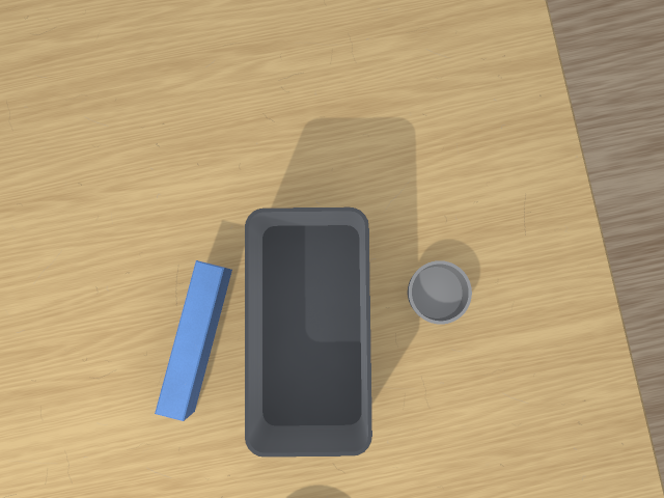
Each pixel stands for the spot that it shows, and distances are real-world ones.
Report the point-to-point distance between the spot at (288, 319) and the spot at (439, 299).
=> roughly 8.7 cm
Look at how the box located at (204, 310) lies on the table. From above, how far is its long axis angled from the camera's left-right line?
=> roughly 76 deg
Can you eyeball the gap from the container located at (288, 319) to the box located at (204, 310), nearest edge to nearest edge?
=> roughly 1.6 cm
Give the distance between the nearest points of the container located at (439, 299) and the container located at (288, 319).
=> roughly 2.4 cm
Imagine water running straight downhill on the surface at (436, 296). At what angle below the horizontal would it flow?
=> roughly 0 deg
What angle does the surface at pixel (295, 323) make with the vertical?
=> roughly 90 deg
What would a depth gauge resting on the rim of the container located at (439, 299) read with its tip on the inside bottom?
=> roughly 1.2 cm
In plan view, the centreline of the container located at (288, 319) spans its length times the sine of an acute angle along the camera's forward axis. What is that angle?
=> roughly 89 deg
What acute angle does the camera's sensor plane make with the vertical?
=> roughly 86 deg
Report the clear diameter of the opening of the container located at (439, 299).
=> roughly 3.2 cm
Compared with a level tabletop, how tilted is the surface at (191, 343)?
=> roughly 0 deg
